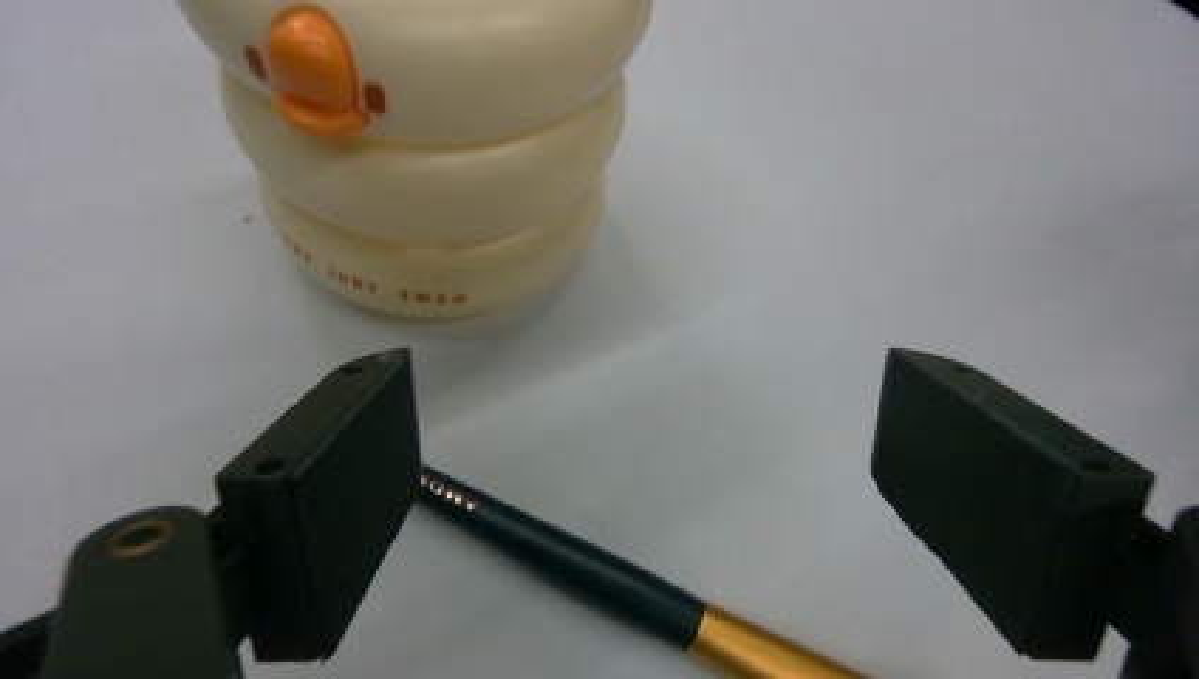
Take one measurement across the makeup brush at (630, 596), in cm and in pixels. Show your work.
Real size ≈ 1.2 cm
Opposite edges: (620, 619), (643, 570)
Apparent size = √((643 - 620)² + (619 - 570)²) = 54 px
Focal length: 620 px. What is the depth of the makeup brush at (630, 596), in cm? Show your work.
Depth = focal length × real size / apparent size = 620 × 1.2 / 54 = 13.8 cm
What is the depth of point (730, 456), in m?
0.175
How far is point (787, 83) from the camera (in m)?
0.278
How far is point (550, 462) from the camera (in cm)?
16.5
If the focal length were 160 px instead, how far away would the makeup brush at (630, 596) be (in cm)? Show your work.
Depth = focal length × real size / apparent size = 160 × 1.2 / 54 = 3.6 cm
